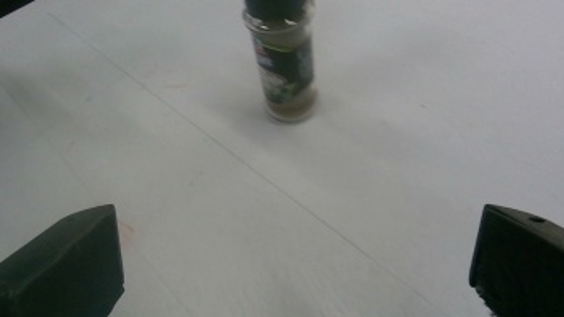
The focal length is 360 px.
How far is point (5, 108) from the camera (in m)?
0.33
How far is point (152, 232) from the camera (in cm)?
23.2
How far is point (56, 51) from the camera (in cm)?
37.3
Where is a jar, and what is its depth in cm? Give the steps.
Location: (282, 62)
Edge pixels: (255, 60), (313, 60)
Apparent size = 313 - 255 = 58 px
True size ≈ 3.6 cm
Depth = focal length × true size / apparent size = 360 × 3.6 / 58 = 22.3 cm
